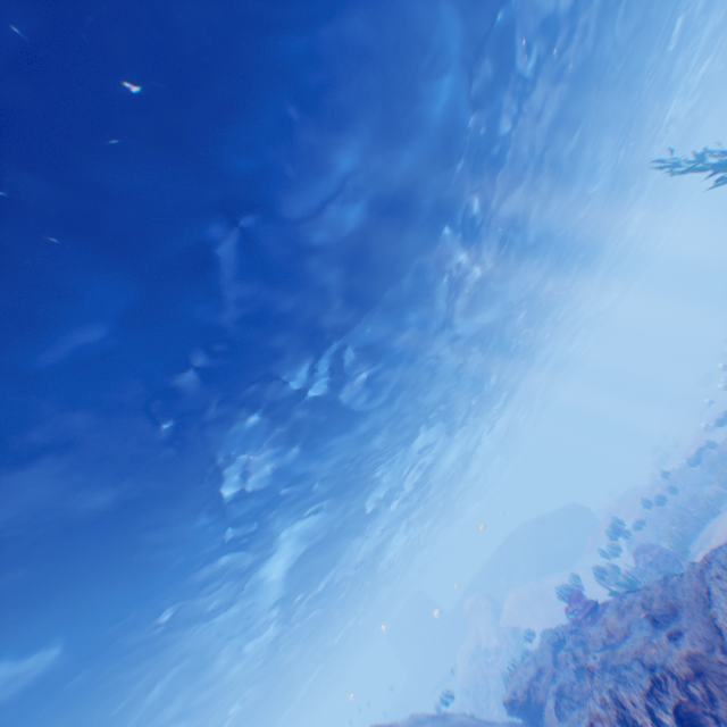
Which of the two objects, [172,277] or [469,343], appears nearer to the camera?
[172,277]

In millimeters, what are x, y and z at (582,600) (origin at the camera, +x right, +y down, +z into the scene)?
(6147, 6658, 10219)

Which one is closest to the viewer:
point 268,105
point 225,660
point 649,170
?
point 268,105

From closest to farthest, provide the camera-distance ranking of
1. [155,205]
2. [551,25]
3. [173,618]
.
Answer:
[155,205] < [551,25] < [173,618]

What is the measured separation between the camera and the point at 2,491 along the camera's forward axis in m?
6.92

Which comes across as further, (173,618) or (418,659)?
(418,659)

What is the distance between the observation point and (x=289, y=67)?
21.7 ft

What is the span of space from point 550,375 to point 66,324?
47337 millimetres

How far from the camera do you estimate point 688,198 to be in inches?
1941

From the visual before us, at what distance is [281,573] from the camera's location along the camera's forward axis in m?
18.1

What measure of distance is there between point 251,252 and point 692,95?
35045 millimetres

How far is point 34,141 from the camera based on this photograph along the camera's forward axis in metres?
4.91

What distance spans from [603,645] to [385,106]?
11.7 m

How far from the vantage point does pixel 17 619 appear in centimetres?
864

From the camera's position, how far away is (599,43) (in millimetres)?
13539

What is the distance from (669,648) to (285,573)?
16904 mm

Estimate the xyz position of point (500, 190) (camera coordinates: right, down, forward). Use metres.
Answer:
(5.26, -6.66, 13.98)

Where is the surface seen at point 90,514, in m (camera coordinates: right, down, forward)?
(-6.42, 3.54, 8.55)

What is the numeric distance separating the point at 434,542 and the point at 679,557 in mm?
39282

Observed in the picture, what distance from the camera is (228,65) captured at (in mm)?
5977

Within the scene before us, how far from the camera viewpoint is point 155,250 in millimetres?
6625

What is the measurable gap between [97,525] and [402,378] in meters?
11.7
